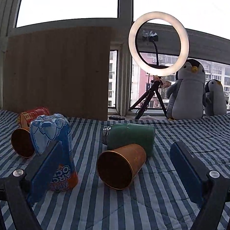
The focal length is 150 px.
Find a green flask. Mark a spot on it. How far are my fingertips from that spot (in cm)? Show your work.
Where the fingertips would meet: pixel (117, 142), depth ≈ 12.9 cm
Green flask: pixel (130, 135), depth ≈ 33.0 cm
Ahead = object depth - fingertip depth = 33.0 - 12.9 = 20.1 cm
Right of the fingertips ≈ 3.1 cm
Down from the fingertips ≈ 4.1 cm
Distance = √(ahead² + right² + down²) = √(20.1² + 3.1² + 4.1²) = 20.7 cm
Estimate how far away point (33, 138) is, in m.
0.190
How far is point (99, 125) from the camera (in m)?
0.530
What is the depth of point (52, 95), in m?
0.614
